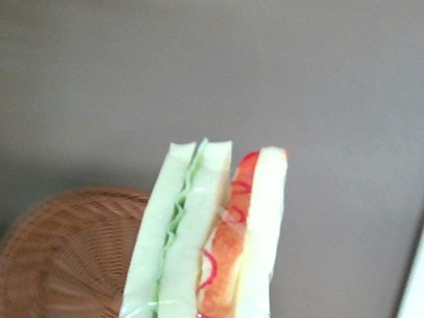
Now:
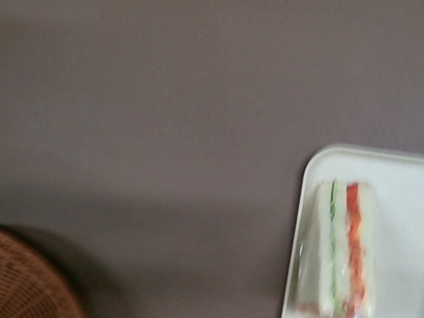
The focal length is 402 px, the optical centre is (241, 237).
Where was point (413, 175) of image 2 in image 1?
out of view
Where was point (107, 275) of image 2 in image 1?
hidden
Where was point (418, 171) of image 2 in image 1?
out of view
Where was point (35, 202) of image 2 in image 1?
hidden
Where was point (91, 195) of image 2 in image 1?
hidden
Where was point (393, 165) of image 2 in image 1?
out of view
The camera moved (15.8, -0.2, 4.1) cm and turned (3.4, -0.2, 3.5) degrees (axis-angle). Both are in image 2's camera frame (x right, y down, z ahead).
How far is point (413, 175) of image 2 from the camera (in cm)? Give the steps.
Match in image 1: out of view, so can't triangulate
Depth ~ 40.8 cm
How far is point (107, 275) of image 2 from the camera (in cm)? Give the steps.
Match in image 1: hidden, so can't triangulate
Depth ~ 44.2 cm
